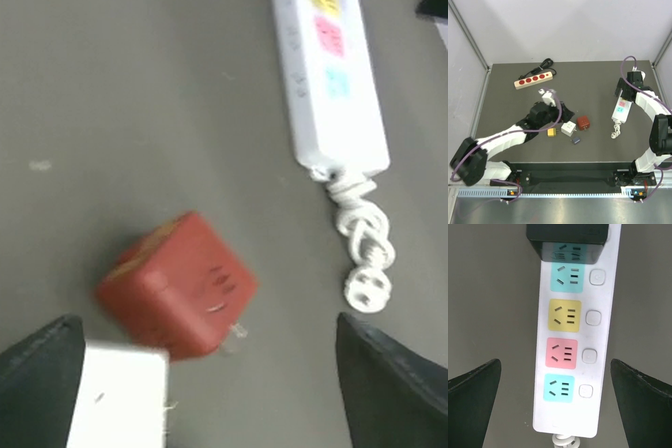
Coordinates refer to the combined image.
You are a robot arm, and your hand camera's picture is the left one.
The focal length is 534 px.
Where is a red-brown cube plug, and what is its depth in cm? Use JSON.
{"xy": [176, 285], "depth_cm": 25.8}
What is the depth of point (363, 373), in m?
0.122
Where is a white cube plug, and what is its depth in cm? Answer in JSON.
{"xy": [113, 421], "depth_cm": 22.3}
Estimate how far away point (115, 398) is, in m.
0.226
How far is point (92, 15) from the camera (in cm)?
33.8
